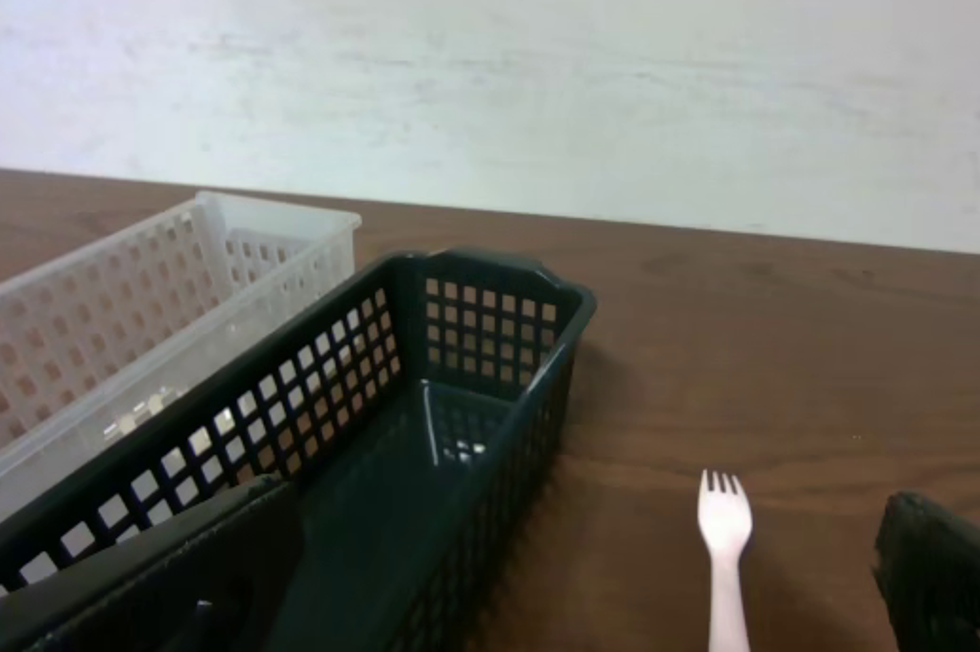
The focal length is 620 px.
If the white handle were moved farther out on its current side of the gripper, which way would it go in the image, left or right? Right
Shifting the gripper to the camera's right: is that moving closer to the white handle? Yes
